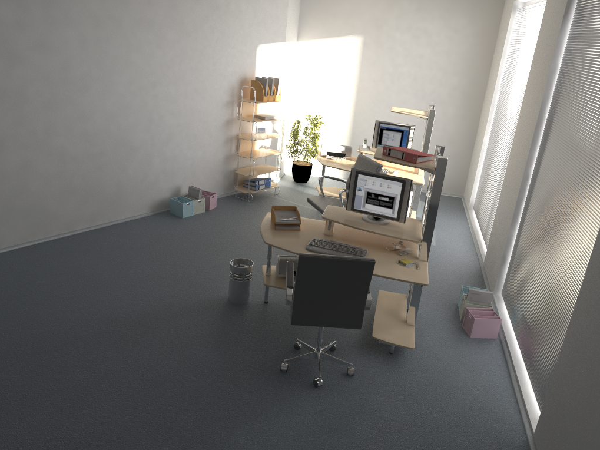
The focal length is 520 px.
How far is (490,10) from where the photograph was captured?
759 cm

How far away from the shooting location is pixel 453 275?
18.7ft

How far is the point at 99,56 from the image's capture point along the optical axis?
544 cm

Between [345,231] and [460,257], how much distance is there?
222cm

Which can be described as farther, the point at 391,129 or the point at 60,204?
the point at 391,129

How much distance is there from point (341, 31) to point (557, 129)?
15.5 feet

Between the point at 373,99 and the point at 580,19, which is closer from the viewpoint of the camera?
the point at 580,19

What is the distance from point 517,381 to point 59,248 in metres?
4.50

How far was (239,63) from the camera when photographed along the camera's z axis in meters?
7.00

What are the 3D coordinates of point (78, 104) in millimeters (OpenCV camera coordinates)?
(-2298, -1247, 5405)

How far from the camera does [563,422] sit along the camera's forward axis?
2950 millimetres

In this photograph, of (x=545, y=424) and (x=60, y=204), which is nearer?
(x=545, y=424)

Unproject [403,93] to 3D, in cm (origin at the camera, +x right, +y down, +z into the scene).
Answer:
(162, -207, 822)

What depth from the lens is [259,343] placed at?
415 cm

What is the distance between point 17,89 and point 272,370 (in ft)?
11.6

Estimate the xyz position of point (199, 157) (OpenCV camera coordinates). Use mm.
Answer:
(-1335, -894, 6921)

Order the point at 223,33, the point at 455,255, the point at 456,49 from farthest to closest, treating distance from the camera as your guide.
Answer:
the point at 456,49 → the point at 223,33 → the point at 455,255

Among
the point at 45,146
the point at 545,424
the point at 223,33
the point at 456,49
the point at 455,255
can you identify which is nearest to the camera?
the point at 545,424

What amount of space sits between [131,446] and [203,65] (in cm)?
479

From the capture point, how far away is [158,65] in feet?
19.8

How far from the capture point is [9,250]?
17.3ft

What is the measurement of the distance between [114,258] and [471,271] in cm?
384

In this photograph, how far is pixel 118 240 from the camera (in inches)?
226
